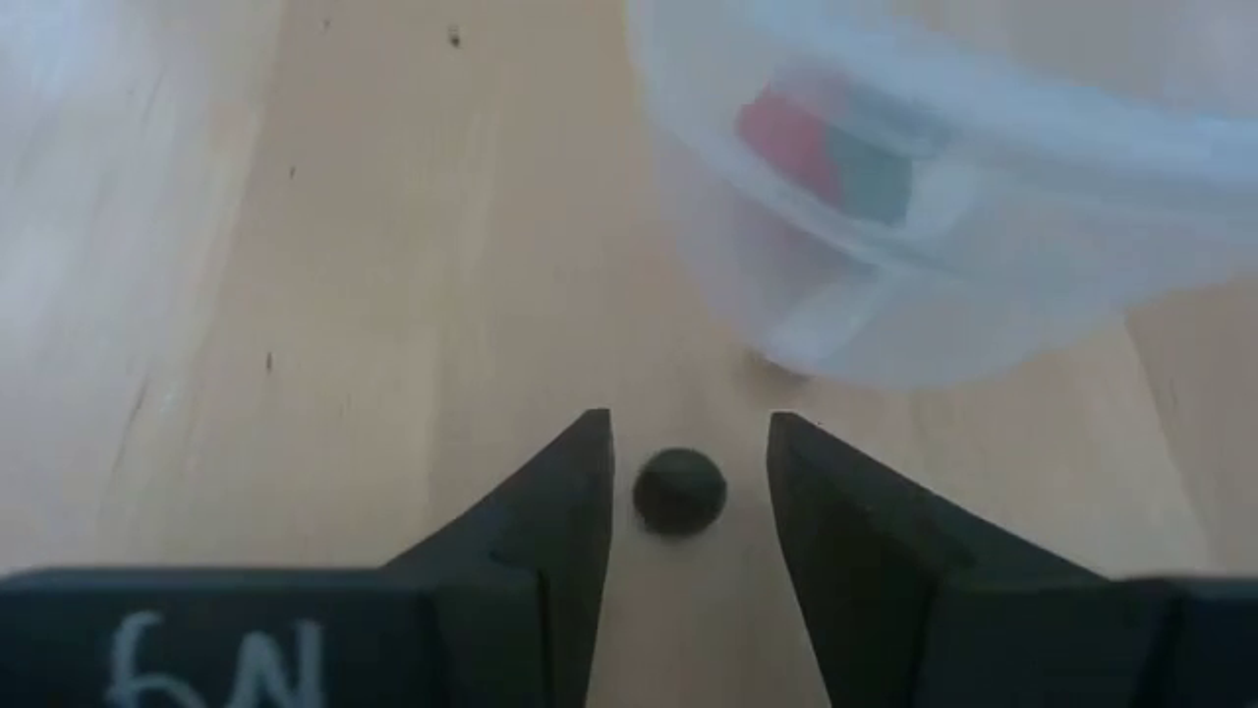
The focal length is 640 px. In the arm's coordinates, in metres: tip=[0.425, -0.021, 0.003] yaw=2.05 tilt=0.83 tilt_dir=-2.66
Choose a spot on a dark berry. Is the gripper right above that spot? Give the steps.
Dark berry: at (681, 490)
Where the gripper would land: (691, 477)
Offset right in the image ≈ -0.002 m
Offset up in the image ≈ -0.002 m
Image right, in the arm's axes = (cos(yaw), sin(yaw)) = (cos(2.05), sin(2.05)) = (-0.461, 0.887)
Image up, in the arm's axes = (-sin(yaw), cos(yaw)) = (-0.887, -0.461)
Move = offset right · image right + offset up · image up = -0.002 · (-0.461, 0.887) + (-0.002) · (-0.887, -0.461) = (0.003, -0.001) m
New position = tip + move = (0.425, -0.021) + (0.003, -0.001) = (0.428, -0.022) m
Length of the move = √(0.003² + (-0.001)²) = 0.003 m
Lined up (within 0.02 m)? 0.003 < 0.02, so yes
